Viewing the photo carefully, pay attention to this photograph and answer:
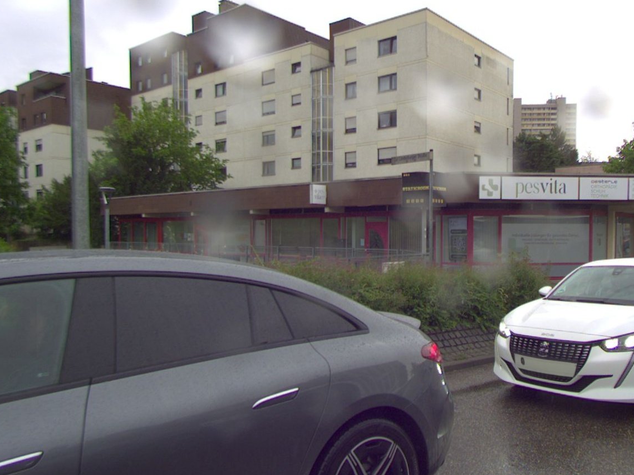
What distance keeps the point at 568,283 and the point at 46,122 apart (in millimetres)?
65562

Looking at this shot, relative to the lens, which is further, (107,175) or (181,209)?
(107,175)

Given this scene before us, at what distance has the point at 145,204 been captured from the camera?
1374 inches

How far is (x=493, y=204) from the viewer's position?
69.1ft

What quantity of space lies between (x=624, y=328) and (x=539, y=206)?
57.5 feet

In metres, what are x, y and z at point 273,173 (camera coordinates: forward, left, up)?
(51.34, 3.95, 5.64)

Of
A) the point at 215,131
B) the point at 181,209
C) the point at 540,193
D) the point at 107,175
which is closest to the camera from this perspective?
the point at 540,193

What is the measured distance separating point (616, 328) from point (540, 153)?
65.7 m

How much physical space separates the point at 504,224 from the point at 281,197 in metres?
10.6

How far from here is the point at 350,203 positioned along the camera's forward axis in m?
23.7

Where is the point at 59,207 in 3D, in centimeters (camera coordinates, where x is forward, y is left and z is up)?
(5844, 2594, 289)

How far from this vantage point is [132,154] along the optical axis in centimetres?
3963

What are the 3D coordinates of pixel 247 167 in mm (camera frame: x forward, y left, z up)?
(53790, 6537, 6473)

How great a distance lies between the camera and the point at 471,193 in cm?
1991

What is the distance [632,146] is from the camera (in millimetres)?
41609

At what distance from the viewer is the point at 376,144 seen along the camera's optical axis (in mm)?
43163

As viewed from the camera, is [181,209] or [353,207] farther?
[181,209]

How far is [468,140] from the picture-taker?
4452 centimetres

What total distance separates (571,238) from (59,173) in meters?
56.4

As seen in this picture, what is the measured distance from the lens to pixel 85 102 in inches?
244

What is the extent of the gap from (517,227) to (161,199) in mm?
21266

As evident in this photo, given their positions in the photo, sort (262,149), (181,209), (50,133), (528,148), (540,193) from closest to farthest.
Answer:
(540,193) → (181,209) → (262,149) → (50,133) → (528,148)

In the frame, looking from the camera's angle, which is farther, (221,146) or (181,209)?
(221,146)
